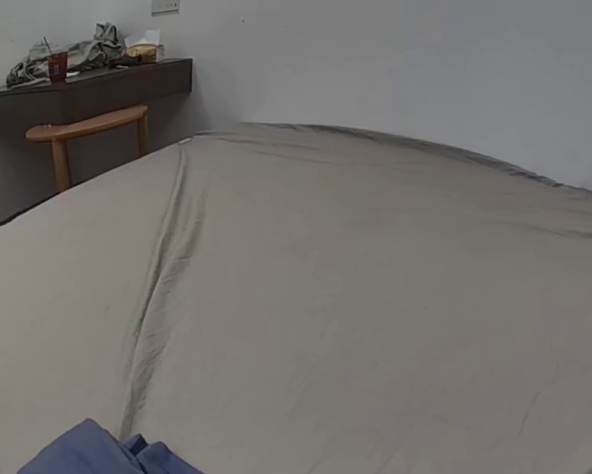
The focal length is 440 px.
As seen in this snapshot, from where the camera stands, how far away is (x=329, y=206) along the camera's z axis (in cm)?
93.2

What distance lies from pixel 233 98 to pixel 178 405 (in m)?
1.461

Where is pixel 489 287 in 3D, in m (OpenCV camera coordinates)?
(0.303, 0.077, 0.638)

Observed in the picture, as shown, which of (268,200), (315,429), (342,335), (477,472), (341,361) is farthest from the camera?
(268,200)

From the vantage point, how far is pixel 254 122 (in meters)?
1.697

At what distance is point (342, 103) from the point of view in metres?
1.494

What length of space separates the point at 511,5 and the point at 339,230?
890mm

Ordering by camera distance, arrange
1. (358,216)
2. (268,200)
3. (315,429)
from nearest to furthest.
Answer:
(315,429) → (358,216) → (268,200)

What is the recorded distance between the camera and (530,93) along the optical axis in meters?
1.147

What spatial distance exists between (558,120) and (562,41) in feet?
0.811

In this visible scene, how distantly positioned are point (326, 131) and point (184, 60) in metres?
0.709

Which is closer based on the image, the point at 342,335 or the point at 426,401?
the point at 426,401

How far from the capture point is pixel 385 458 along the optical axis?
1.233ft

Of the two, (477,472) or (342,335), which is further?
(342,335)

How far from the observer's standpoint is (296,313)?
59.8 cm

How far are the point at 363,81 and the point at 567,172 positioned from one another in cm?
73.2

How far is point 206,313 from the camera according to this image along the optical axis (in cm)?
60.8

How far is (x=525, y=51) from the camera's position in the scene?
1.112 metres

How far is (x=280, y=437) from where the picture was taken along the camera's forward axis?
16.19 inches

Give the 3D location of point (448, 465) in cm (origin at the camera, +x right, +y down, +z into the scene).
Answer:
(13.5, 21.7, 35.8)

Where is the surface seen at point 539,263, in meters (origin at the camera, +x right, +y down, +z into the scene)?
(0.437, 0.039, 0.707)

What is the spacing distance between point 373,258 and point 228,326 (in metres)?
0.278

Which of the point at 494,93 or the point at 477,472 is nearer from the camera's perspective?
the point at 477,472
